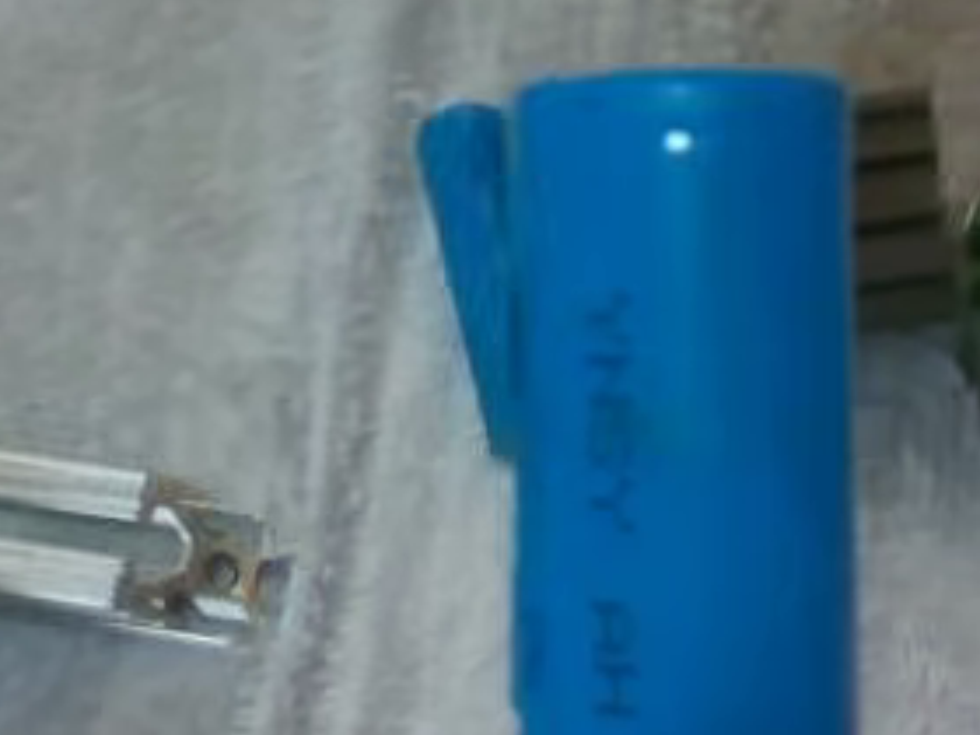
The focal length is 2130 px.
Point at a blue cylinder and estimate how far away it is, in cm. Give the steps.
Pixel: (677, 201)
Endpoints: (518, 630), (850, 624)
Apparent size = √((850 - 518)² + (630 - 624)²) = 332 px
True size ≈ 1.5 cm
Depth = focal length × true size / apparent size = 2130 × 1.5 / 332 = 9.6 cm
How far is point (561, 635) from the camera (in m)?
0.09
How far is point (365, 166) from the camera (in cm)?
40.3
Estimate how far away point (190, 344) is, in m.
0.40
